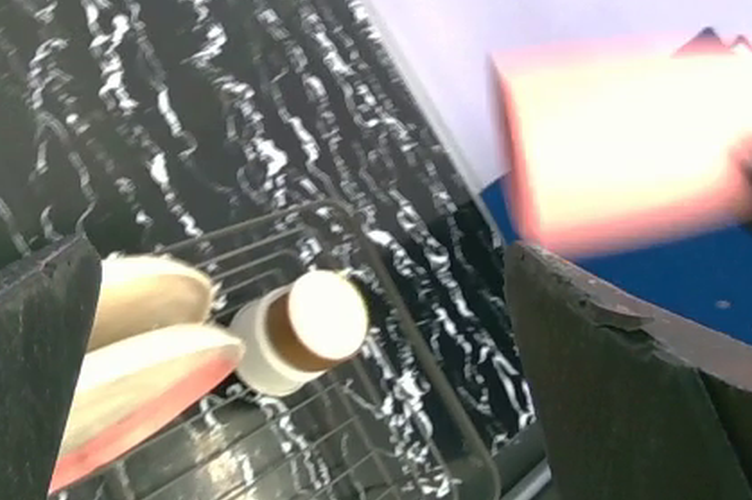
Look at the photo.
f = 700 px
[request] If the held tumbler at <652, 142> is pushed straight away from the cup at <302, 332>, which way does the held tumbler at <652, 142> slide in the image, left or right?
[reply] right
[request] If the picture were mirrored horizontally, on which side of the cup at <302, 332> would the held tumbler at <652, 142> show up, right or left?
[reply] left
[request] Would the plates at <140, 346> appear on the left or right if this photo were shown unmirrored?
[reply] left
